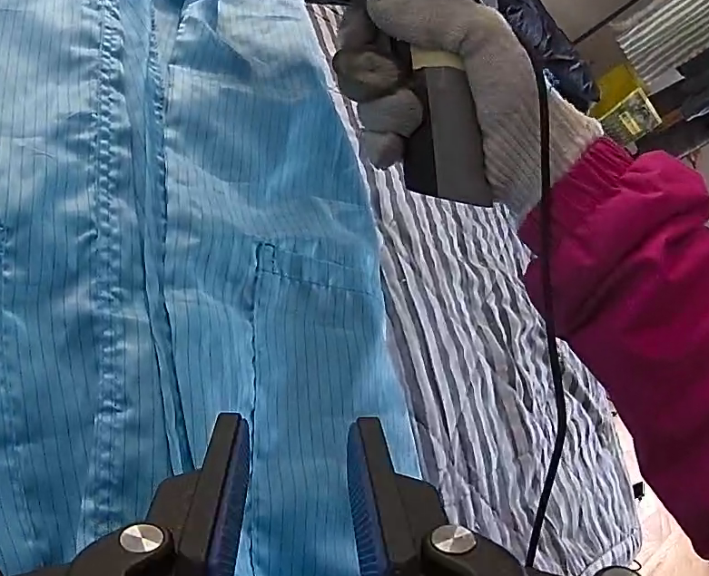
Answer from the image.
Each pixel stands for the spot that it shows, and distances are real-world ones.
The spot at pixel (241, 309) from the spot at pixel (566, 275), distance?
roughly 16.0 cm
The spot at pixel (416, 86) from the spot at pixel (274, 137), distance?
roughly 10.3 cm
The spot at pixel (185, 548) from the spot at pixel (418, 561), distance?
roughly 3.5 cm
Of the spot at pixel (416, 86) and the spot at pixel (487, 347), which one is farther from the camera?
the spot at pixel (487, 347)
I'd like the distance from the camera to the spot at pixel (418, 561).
roughly 7.7 cm
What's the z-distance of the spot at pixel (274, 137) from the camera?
roughly 33.0 cm
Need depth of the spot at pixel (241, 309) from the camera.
roughly 26.2 cm
